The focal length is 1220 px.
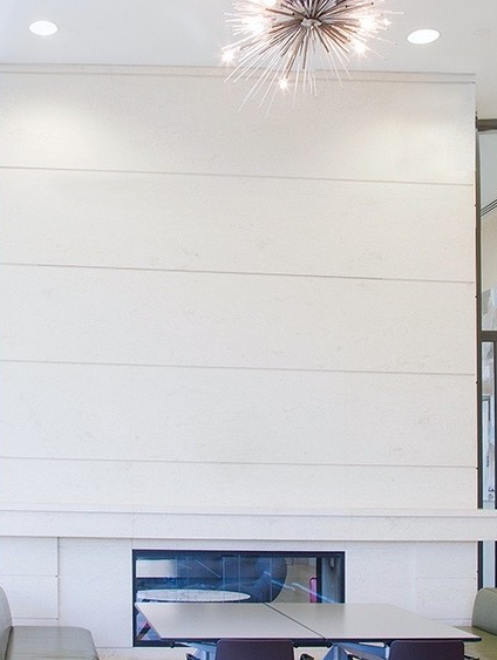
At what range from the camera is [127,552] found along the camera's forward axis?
8.50m

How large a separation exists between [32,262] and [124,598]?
2426 millimetres

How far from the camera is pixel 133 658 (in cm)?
847

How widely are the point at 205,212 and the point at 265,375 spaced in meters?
1.25

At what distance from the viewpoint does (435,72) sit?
352 inches

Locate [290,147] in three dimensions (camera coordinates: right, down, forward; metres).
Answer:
(0.30, -1.34, 8.90)

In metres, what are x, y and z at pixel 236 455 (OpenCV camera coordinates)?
(-0.09, 0.88, 8.68)

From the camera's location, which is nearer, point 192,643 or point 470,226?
point 192,643

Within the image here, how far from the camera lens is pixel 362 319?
883cm

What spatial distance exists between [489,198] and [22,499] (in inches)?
169

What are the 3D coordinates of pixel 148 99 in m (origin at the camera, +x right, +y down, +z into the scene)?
(-0.73, -1.68, 8.86)

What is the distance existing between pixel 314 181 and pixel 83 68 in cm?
187

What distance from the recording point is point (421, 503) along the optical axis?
28.6 feet

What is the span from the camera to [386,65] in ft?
28.8

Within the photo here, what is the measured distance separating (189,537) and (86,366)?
4.57 ft

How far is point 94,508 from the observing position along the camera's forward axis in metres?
8.39

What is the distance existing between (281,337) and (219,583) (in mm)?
1792

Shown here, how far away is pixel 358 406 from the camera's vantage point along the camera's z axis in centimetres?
877

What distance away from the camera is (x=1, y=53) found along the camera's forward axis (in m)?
8.55

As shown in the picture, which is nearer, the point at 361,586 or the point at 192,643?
the point at 192,643

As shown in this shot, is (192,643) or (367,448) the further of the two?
(367,448)
